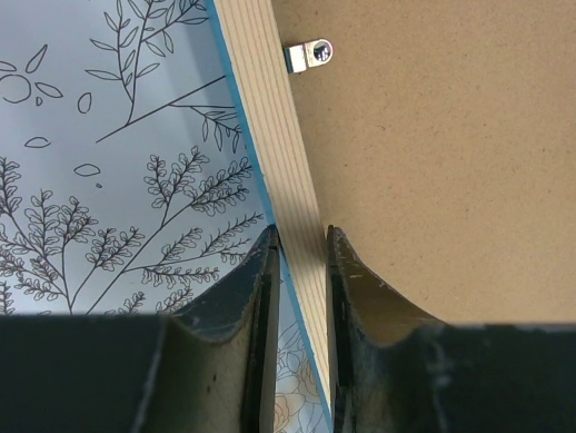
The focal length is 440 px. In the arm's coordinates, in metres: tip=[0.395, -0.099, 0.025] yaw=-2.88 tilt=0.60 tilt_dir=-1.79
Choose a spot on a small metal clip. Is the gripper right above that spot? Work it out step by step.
Small metal clip: at (309, 53)
Spot straight below the gripper: (303, 240)
Offset right in the picture ≈ 0.003 m
Offset up in the picture ≈ 0.061 m
Picture right, in the arm's axes = (cos(yaw), sin(yaw)) = (cos(-2.88), sin(-2.88)) = (-0.966, -0.259)
Picture up, in the arm's axes = (-sin(yaw), cos(yaw)) = (0.259, -0.966)
Move = offset right * picture right + offset up * picture up = 0.003 * (-0.966, -0.259) + 0.061 * (0.259, -0.966) = (0.013, -0.060) m
Target = tip + move = (0.395, -0.099) + (0.013, -0.060) = (0.408, -0.159) m
Distance to move = sqrt(0.013^2 + (-0.060)^2) = 0.061 m
Lined up (within 0.02 m)? 0.061 >= 0.02, so no
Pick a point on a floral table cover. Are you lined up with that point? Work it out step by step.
Floral table cover: at (91, 137)
Spot straight below the gripper: (303, 240)
Offset right in the picture ≈ -0.062 m
Offset up in the picture ≈ 0.037 m
Picture right, in the arm's axes = (cos(yaw), sin(yaw)) = (cos(-2.88), sin(-2.88)) = (-0.966, -0.259)
Picture up, in the arm's axes = (-sin(yaw), cos(yaw)) = (0.259, -0.966)
Move = offset right * picture right + offset up * picture up = -0.062 * (-0.966, -0.259) + 0.037 * (0.259, -0.966) = (0.069, -0.020) m
Target = tip + move = (0.395, -0.099) + (0.069, -0.020) = (0.464, -0.119) m
Distance to move = sqrt(0.069^2 + (-0.020)^2) = 0.072 m
Lined up (within 0.02 m)? 0.072 >= 0.02, so no
